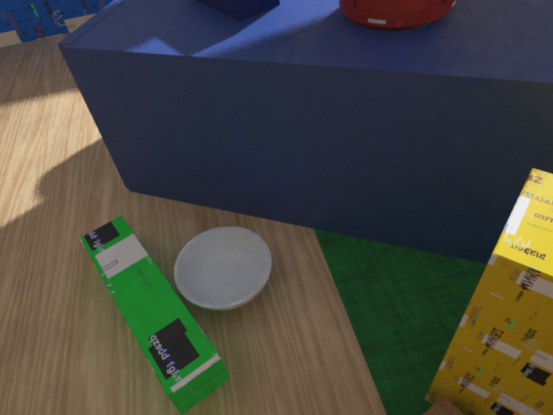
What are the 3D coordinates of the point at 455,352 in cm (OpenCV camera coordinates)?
(10.4, 8.5, 25.8)

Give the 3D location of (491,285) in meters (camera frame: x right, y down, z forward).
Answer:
(0.099, 0.036, 0.205)

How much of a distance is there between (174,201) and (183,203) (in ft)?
0.040

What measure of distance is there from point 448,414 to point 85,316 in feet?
1.019

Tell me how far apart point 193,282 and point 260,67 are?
203mm

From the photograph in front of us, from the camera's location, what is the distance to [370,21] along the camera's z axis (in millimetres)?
324

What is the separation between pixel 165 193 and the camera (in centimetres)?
48.2

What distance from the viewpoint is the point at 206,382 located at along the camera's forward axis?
32.2 centimetres

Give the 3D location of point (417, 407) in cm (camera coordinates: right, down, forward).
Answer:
(10.2, 14.6, 32.0)

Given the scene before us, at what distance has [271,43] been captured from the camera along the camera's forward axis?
33.5 cm

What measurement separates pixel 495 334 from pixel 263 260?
214 mm

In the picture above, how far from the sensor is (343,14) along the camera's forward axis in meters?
0.357

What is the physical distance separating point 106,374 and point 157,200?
7.97 inches

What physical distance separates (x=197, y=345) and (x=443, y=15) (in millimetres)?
306

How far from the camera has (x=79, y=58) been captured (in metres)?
0.374

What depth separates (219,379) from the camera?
33.2cm

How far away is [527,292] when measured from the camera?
0.195 meters

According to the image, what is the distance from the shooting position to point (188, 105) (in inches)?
14.70
